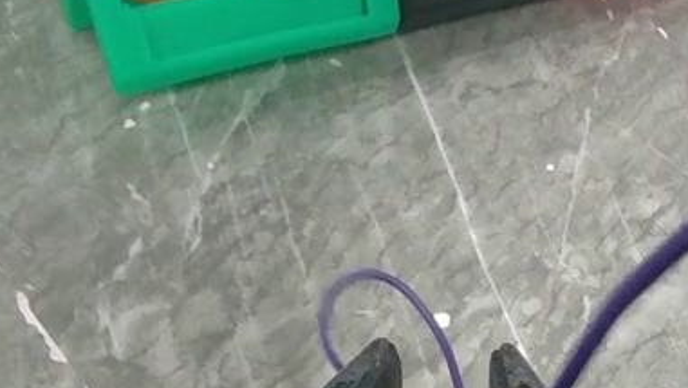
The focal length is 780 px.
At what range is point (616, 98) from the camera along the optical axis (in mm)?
384

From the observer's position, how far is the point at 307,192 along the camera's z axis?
32.4 cm

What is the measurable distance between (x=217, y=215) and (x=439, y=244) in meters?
0.088

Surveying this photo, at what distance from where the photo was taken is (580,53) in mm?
396

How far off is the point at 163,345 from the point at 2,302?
54mm

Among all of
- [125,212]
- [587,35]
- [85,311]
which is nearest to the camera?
[85,311]

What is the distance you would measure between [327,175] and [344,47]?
7.1 centimetres

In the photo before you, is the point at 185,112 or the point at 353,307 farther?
the point at 185,112

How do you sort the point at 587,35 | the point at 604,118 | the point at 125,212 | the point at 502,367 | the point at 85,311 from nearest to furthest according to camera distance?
the point at 502,367, the point at 85,311, the point at 125,212, the point at 604,118, the point at 587,35

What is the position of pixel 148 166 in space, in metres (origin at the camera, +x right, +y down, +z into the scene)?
(-0.073, -0.010, 0.319)

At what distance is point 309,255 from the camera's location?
1.012 feet

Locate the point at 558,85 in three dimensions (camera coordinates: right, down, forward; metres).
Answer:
(0.107, -0.054, 0.381)

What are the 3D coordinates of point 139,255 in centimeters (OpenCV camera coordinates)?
(-7.3, 2.3, 29.8)

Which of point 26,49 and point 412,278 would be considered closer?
point 412,278

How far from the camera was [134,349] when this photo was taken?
27.9cm

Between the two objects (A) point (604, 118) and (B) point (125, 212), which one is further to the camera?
(A) point (604, 118)

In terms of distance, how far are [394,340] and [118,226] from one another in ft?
0.360

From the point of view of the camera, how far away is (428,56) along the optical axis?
1.234 feet

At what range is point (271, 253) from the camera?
0.307m

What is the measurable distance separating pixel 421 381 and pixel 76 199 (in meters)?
0.144

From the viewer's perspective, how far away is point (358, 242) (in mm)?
315

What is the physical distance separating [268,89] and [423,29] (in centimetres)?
8.5

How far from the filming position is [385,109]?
354 mm
